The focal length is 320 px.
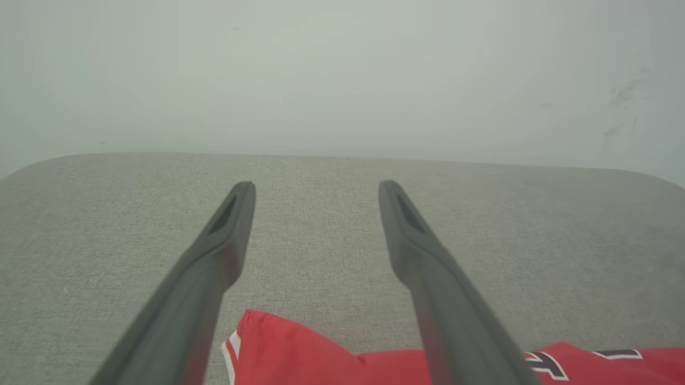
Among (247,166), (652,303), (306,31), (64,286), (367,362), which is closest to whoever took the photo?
(367,362)

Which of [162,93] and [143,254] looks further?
[162,93]

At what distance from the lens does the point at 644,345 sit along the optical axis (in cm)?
26.1

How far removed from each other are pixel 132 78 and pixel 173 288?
0.621 meters

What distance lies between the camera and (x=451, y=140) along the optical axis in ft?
2.263

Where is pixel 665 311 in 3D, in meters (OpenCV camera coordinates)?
(0.295, 0.110, 0.290)

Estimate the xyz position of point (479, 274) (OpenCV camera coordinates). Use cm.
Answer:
(12.6, 7.5, 30.0)

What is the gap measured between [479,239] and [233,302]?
25.1 centimetres

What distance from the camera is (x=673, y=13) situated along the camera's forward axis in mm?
595

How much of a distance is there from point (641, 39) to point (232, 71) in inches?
32.56

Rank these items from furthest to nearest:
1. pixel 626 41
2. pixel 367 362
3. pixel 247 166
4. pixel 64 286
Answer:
1. pixel 626 41
2. pixel 247 166
3. pixel 64 286
4. pixel 367 362

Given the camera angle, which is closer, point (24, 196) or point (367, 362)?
point (367, 362)

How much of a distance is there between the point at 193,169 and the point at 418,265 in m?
0.406

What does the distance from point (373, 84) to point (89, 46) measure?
50.9cm

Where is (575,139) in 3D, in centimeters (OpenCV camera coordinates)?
(54.4, -12.4, 73.6)

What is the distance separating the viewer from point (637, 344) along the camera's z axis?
26.1 centimetres

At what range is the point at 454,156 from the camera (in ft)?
2.340

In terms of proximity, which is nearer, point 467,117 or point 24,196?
point 24,196

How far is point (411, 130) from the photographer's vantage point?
26.02 inches

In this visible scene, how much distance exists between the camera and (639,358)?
0.784 ft

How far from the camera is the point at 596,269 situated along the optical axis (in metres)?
0.325

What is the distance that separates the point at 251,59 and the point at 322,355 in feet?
1.654

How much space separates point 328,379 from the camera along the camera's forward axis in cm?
18.7
